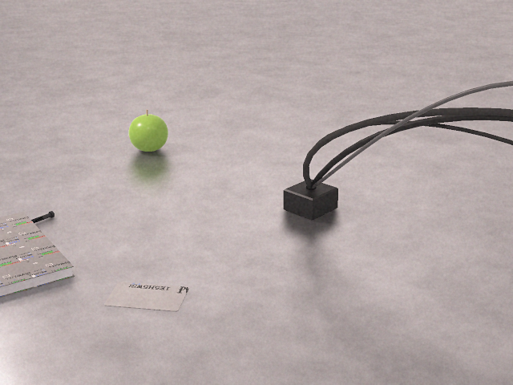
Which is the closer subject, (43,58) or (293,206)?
(293,206)

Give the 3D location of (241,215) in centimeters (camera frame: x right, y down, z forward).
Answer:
(-2.1, 3.2, 112.2)

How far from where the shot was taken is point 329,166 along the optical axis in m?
1.065

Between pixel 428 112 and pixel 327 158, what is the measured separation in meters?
0.414

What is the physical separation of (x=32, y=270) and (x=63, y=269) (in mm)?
36

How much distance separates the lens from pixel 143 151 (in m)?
1.365

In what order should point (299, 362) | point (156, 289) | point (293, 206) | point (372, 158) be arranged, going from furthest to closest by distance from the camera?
point (372, 158)
point (293, 206)
point (156, 289)
point (299, 362)

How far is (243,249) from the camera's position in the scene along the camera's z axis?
1.027 meters

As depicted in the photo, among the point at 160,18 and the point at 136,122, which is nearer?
the point at 136,122

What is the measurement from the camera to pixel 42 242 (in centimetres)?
101.8

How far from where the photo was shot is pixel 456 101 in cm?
161.3

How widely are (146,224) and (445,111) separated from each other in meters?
0.430

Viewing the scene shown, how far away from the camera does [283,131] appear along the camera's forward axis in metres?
1.451

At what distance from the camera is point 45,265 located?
3.158 feet

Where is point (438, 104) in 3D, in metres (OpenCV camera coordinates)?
(0.189, -0.091, 0.835)

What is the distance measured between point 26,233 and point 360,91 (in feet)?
2.852

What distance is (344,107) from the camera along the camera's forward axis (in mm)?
1586
